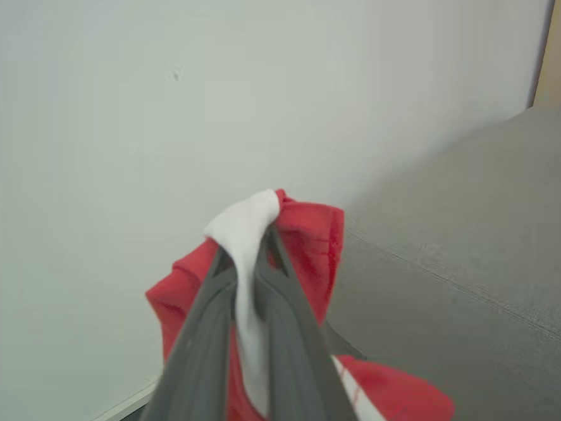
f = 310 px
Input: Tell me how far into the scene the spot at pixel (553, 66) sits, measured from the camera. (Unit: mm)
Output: Around 1159 mm.
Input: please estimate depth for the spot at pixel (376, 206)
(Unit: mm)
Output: Around 563 mm.
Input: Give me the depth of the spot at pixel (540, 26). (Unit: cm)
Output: Around 121.8 cm.
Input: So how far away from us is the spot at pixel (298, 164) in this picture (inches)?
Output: Around 24.9 in.
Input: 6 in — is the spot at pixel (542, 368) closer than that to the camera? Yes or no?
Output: No.
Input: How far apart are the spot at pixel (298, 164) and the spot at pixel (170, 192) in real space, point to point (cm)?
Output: Around 27.2 cm.
